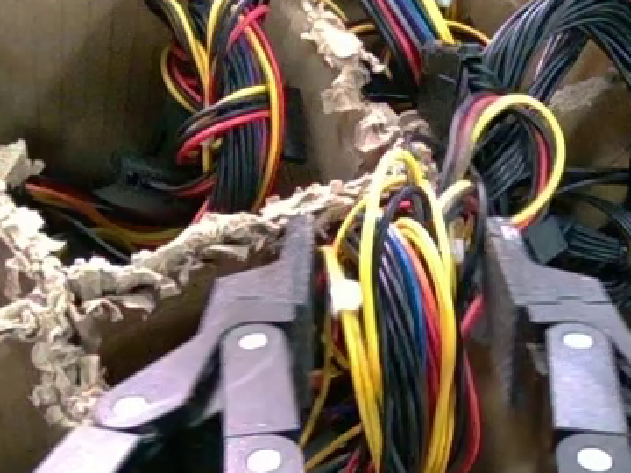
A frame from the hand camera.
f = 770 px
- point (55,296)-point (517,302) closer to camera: Point (517,302)
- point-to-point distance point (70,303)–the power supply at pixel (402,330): 6.9 cm
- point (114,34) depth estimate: 21.6 cm
